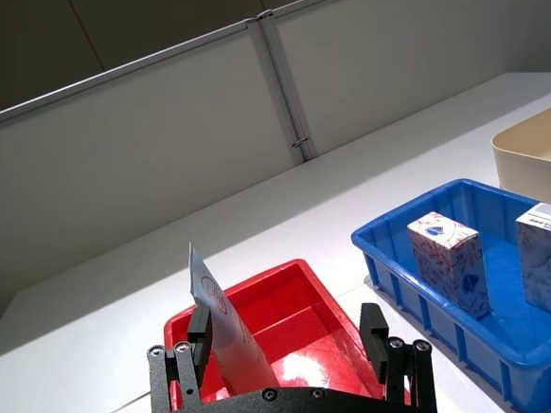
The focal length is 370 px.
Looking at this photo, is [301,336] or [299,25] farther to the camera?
[299,25]

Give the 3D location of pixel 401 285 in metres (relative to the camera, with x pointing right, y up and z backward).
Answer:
(0.131, -0.082, -0.387)

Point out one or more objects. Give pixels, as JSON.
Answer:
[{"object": "tube", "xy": [224, 326]}]

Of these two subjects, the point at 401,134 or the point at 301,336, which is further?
the point at 401,134

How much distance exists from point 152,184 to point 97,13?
9.756 feet

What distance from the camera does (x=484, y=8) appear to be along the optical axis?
896mm

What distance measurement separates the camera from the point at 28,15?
296.4 centimetres

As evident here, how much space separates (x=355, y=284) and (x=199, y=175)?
1.632 feet

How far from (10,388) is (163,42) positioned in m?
3.280

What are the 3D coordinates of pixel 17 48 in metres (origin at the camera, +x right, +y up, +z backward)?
(-2.156, 1.318, -3.041)

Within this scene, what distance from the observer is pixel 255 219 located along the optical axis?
73.1 centimetres

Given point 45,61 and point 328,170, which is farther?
point 45,61

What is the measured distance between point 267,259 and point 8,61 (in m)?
3.562

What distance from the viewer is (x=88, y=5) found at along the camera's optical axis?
3.013 metres

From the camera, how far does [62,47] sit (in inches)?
123.25

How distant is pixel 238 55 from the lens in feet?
2.540

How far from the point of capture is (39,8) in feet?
9.748

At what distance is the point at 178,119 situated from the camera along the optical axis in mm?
792
